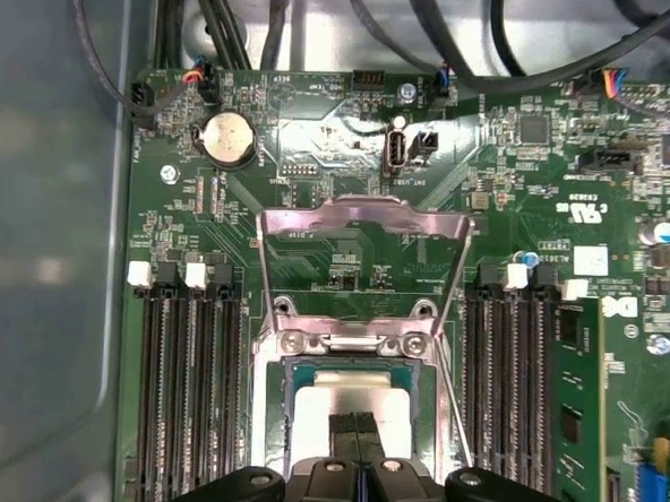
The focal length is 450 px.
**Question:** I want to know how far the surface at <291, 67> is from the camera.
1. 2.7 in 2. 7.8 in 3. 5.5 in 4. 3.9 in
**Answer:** 2

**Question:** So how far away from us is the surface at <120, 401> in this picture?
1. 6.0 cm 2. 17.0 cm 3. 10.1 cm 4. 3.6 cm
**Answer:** 2

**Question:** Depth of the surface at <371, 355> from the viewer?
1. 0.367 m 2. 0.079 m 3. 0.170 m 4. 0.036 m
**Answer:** 3

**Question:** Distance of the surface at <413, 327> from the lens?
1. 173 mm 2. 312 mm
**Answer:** 1

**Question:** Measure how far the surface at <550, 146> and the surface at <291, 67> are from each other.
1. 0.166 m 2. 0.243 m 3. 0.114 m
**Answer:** 3

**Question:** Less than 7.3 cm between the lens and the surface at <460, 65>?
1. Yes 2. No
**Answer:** 2

